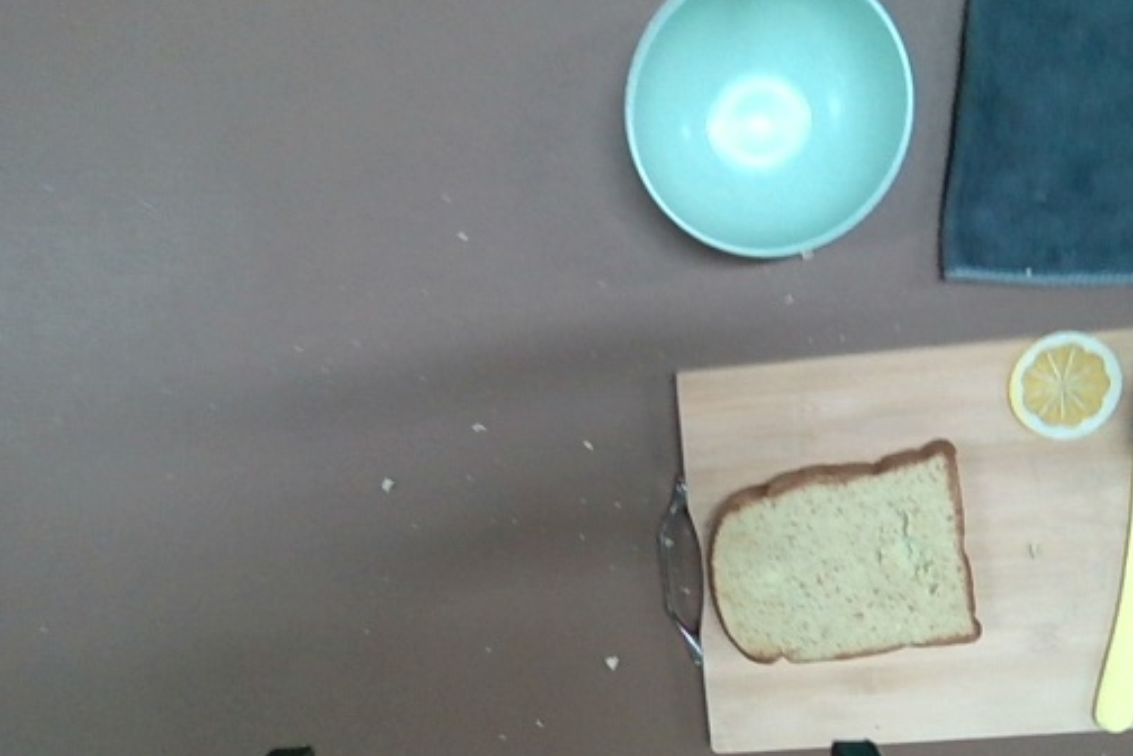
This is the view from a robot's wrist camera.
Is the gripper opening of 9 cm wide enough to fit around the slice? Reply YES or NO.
NO.
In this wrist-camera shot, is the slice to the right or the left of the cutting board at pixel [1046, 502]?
Left.
